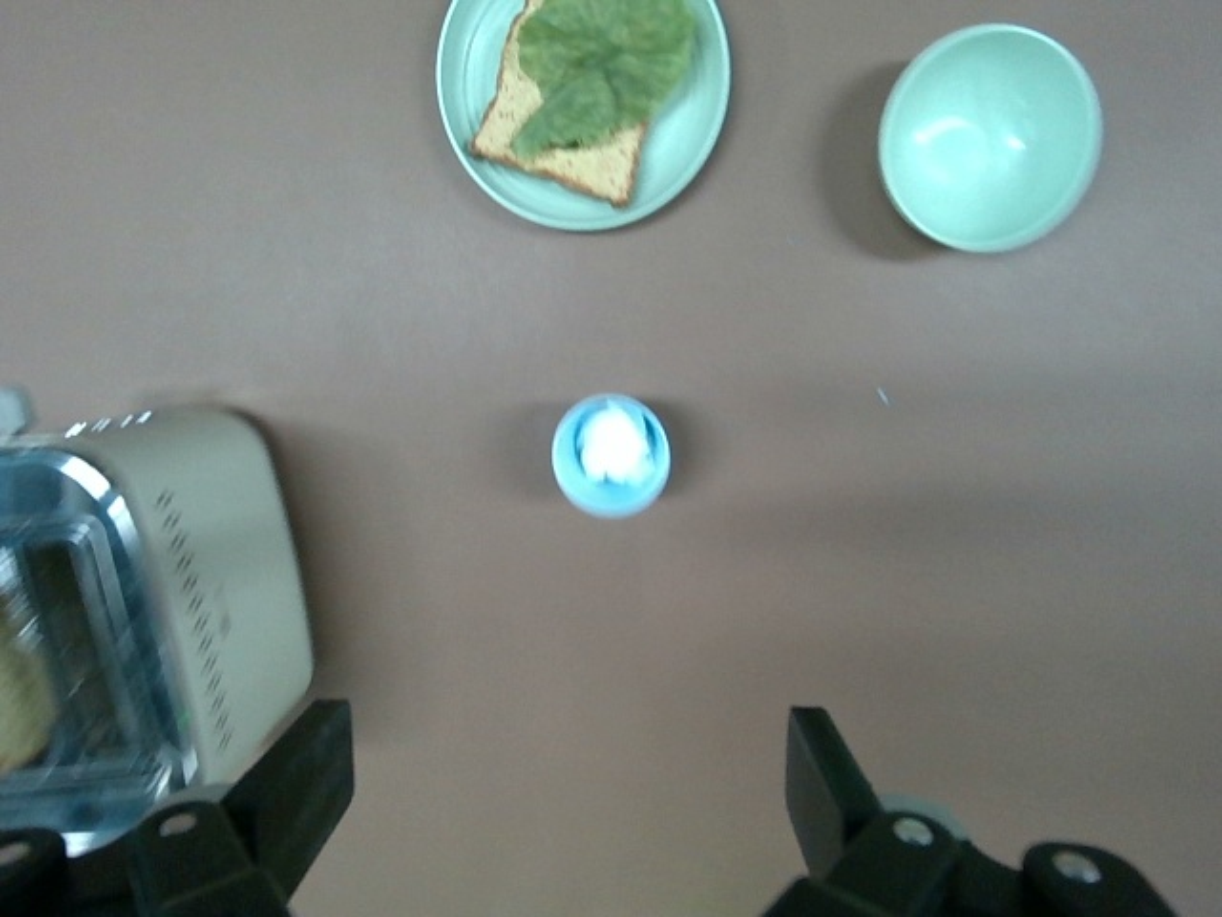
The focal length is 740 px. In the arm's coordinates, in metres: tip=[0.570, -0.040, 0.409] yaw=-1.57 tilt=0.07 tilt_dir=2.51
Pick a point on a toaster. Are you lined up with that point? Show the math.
Toaster: pixel (144, 612)
Going straight down, the gripper lands at: (626, 473)
Offset right in the picture ~ -0.271 m
Offset up in the picture ~ -0.054 m
Picture right, in the arm's axes = (cos(yaw), sin(yaw)) = (cos(-1.57), sin(-1.57)) = (0.001, -1.000)
Picture up, in the arm's axes = (-sin(yaw), cos(yaw)) = (1.000, 0.001)
Move = offset right * picture right + offset up * picture up = -0.271 * (0.001, -1.000) + (-0.054) * (1.000, 0.001) = (-0.054, 0.271) m
New position = tip + move = (0.570, -0.040) + (-0.054, 0.271) = (0.516, 0.231) m
Length of the move = sqrt((-0.054)**2 + 0.271**2) = 0.276 m
Lined up (within 0.02 m)? 0.276 >= 0.02, so no
